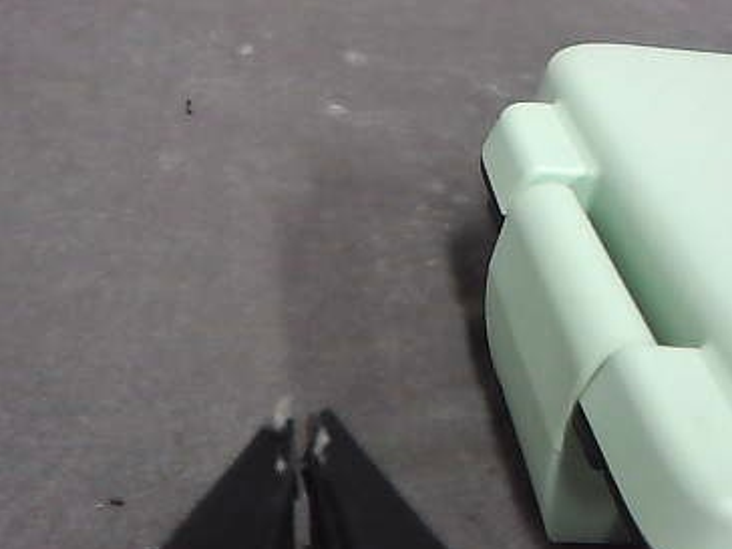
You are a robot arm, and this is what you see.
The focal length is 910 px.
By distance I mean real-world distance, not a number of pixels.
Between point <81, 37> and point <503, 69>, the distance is 24.3 centimeters.
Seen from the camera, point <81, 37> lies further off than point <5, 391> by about 21.7 centimeters.
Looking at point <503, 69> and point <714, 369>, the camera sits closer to point <714, 369>.
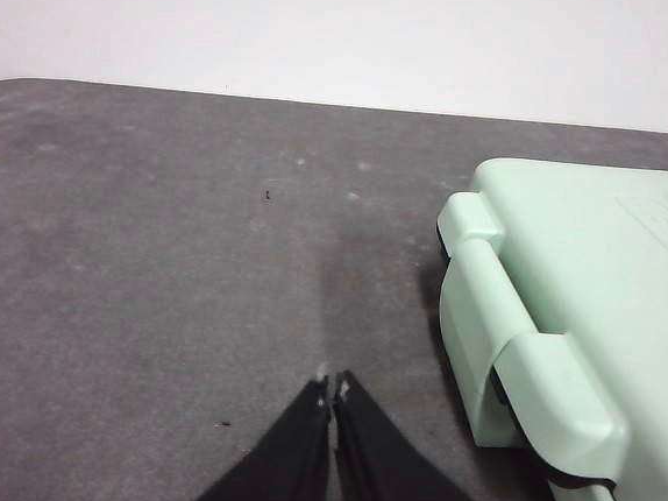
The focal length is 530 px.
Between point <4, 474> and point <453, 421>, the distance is 20.2 centimeters.
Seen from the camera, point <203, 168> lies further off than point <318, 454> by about 39.2 centimeters.
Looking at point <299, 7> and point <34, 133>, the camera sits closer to point <34, 133>.
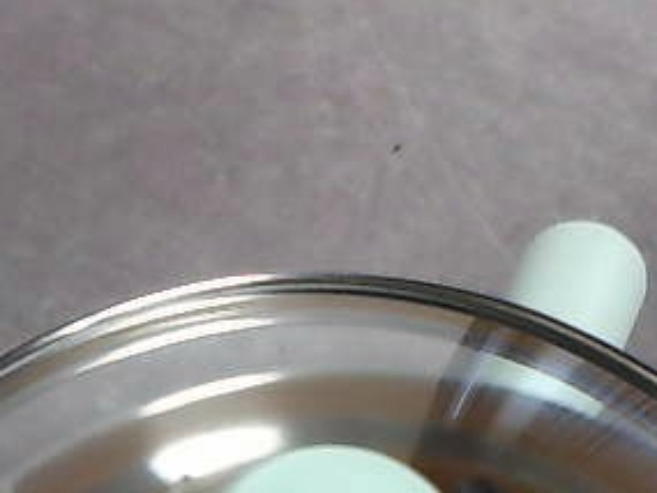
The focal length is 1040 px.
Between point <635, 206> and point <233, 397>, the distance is 32.2 centimeters.
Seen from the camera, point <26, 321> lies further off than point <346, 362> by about 23.2 centimeters.
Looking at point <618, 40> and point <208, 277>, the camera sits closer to point <208, 277>.
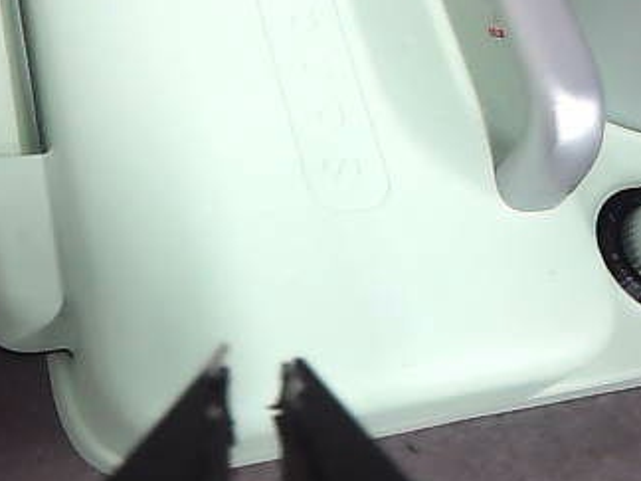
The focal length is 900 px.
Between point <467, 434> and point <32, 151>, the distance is 19.7 centimeters.
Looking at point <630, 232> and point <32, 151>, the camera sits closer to point <32, 151>.
